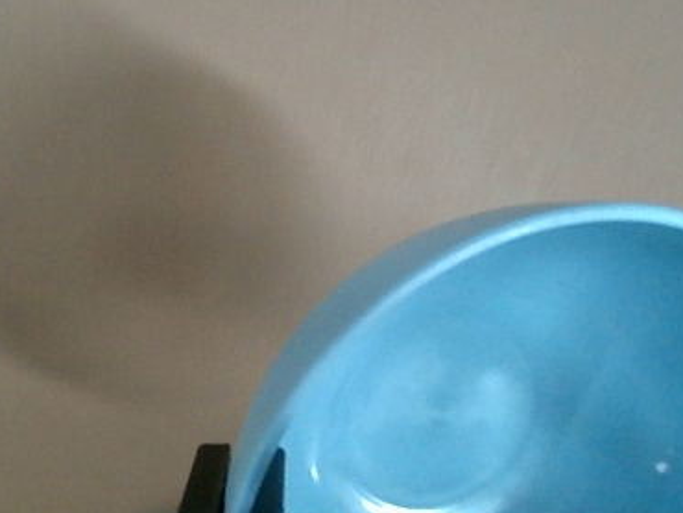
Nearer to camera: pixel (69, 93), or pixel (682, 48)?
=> Pixel (69, 93) is closest.
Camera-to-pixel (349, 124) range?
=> 296 mm, roughly.
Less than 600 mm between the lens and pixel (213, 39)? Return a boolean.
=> True
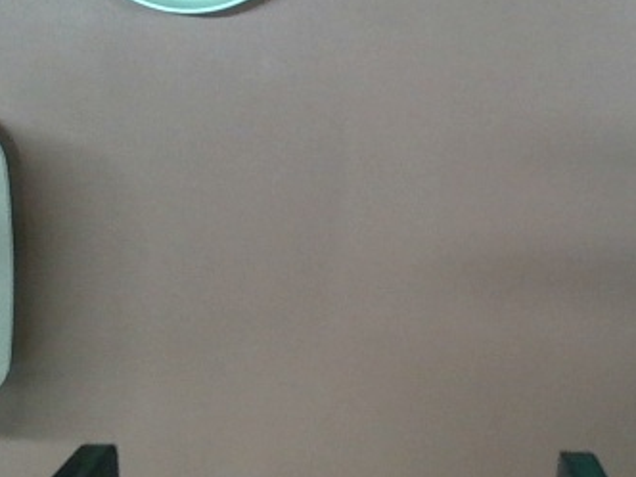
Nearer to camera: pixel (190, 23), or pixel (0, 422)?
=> Pixel (190, 23) is closest.
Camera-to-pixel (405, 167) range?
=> 592 mm, roughly.
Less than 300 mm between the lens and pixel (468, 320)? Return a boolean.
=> False
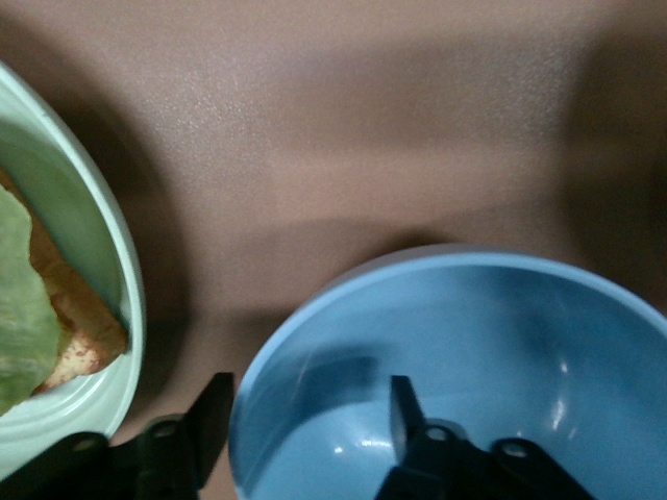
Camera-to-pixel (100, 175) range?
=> 125 mm, roughly.
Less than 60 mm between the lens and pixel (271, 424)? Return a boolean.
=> False
